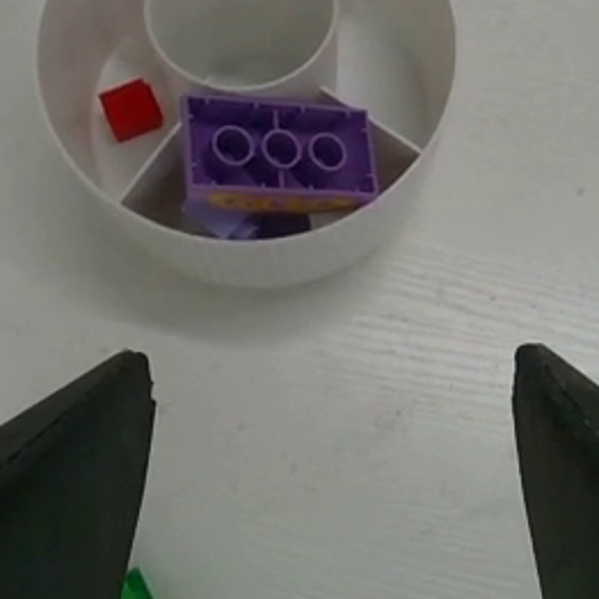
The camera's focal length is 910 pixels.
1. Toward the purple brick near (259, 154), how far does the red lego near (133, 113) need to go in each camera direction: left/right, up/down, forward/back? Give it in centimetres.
right: 6.0, down: 2.5, back: 7.8
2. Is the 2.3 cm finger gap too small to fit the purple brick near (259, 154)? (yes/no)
Yes
